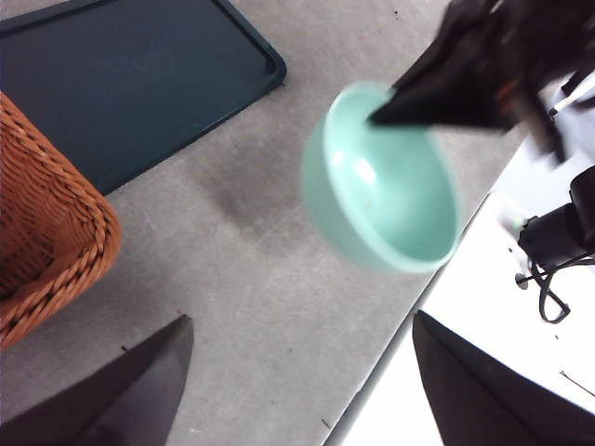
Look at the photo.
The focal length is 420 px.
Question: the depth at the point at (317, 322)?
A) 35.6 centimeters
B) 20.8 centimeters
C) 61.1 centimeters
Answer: A

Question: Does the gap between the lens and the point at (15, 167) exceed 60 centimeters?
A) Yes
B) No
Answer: B

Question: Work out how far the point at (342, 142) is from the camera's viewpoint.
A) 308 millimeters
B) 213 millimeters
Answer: A

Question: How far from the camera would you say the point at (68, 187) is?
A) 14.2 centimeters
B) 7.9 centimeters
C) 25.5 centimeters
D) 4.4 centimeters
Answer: C

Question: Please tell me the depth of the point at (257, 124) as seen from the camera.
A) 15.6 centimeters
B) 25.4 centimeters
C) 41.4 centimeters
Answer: C

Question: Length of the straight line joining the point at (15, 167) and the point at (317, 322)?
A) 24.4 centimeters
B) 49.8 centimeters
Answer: A

